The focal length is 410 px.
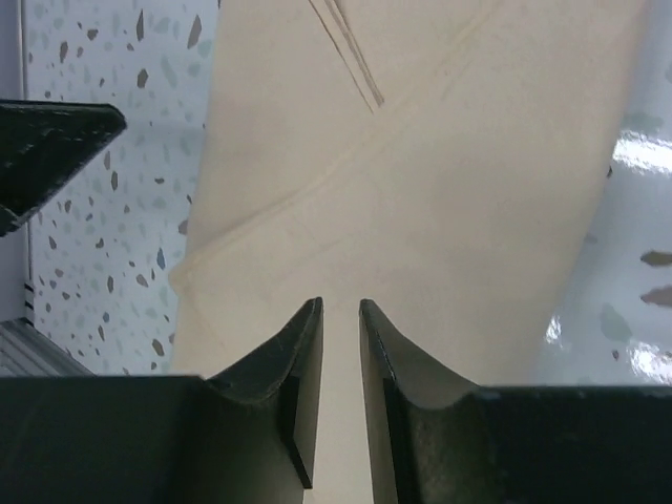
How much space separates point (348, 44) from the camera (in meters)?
0.274

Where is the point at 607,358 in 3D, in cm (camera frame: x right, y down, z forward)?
(14.5, 5.5, 22.6)

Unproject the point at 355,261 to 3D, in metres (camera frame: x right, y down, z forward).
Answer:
(0.008, 0.002, 0.295)

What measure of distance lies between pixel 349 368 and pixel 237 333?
11.5 cm

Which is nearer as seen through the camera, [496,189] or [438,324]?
[496,189]

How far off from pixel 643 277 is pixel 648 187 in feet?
0.151

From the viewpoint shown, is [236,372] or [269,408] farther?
[236,372]

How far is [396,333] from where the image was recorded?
10.8 cm

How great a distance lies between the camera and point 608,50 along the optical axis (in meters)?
0.204

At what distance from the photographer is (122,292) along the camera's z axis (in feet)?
1.497

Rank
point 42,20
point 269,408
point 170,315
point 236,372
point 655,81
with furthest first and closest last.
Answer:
1. point 42,20
2. point 170,315
3. point 655,81
4. point 236,372
5. point 269,408

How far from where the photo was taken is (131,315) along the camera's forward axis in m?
0.455

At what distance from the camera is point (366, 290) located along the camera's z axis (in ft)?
0.962

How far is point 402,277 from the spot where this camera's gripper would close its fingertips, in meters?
0.136

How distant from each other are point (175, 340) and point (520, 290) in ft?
1.094

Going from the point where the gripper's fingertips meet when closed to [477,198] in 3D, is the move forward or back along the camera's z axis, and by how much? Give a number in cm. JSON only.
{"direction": "forward", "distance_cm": 9.8}

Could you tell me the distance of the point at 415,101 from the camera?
257 millimetres

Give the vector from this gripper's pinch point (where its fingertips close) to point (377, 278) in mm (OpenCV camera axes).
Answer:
(24, -4, 139)

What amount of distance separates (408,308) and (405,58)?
160 mm

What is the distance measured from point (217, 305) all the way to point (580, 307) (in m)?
0.288

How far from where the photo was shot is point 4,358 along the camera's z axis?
0.646 m

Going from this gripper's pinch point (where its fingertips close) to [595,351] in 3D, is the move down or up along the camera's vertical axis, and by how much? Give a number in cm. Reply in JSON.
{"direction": "down", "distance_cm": 3.4}

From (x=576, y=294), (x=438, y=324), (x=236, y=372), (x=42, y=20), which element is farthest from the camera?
(x=42, y=20)

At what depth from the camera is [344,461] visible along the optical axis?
333mm

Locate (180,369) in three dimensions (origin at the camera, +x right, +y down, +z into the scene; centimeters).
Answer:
(-16.7, 11.2, 41.8)

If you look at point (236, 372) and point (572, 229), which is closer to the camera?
point (236, 372)

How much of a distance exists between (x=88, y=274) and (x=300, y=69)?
14.48 inches
